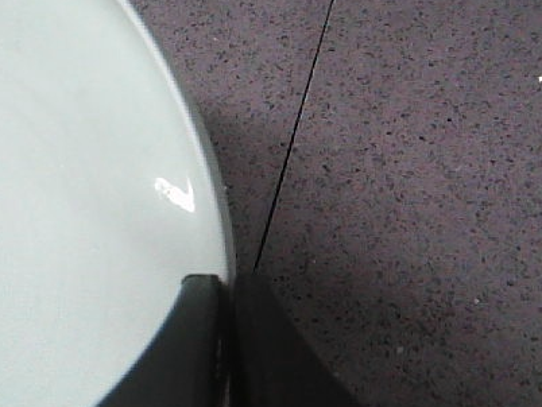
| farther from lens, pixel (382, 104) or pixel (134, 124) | pixel (382, 104) |
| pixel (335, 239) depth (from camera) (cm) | 30 |
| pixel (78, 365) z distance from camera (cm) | 15 |
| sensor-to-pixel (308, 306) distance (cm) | 29 |
